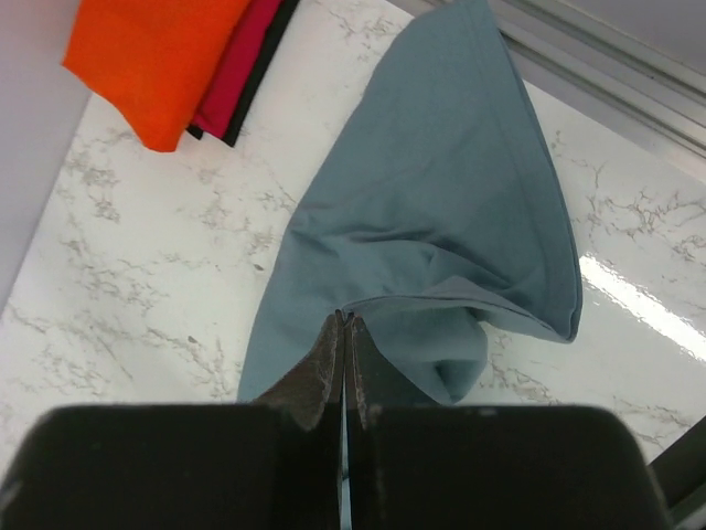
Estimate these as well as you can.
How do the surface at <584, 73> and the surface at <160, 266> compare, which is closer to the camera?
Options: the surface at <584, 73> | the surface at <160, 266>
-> the surface at <584, 73>
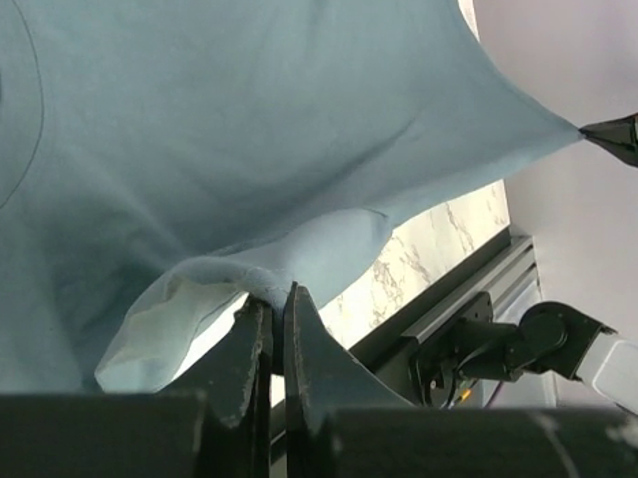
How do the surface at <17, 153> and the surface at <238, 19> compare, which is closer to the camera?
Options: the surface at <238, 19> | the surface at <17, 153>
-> the surface at <17, 153>
